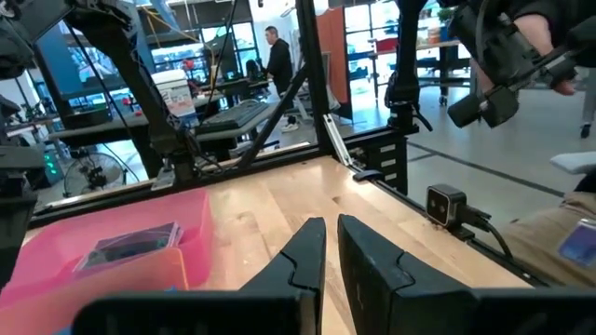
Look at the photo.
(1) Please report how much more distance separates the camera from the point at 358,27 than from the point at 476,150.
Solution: 1942 mm
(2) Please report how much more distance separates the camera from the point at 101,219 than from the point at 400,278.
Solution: 435 mm
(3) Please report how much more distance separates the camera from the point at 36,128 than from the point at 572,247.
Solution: 3316 mm
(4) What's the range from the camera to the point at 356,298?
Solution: 84 mm
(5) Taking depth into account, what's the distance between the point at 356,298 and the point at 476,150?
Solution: 3173 mm
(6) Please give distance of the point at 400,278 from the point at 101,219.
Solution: 563 mm
